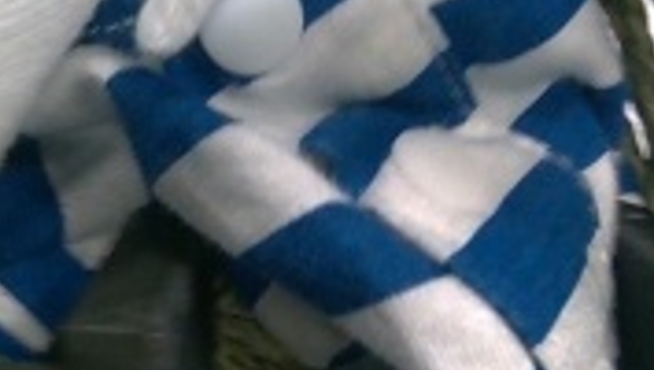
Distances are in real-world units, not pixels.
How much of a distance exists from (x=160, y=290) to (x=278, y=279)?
0.01m

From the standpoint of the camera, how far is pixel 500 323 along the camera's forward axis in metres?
0.07

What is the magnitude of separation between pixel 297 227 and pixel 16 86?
0.03 metres

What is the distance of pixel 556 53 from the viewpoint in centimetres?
7.6

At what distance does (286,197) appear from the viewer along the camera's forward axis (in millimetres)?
71

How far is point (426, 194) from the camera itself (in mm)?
74

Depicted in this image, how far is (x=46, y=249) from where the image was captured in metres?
0.08

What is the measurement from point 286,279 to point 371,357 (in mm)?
15

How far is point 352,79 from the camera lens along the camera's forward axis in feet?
0.25

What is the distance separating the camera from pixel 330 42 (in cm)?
7.4

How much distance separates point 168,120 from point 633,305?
48mm

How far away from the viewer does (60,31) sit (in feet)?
0.21

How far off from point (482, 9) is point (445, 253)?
2.2 cm

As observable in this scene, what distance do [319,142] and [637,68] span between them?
0.126 feet

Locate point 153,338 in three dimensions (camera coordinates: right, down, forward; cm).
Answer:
(-1.5, 1.3, 6.7)

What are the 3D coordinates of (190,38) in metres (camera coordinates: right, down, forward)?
(-0.012, -0.013, 0.072)

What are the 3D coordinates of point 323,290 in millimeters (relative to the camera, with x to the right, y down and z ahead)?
(0, 9, 71)

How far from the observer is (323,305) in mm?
72
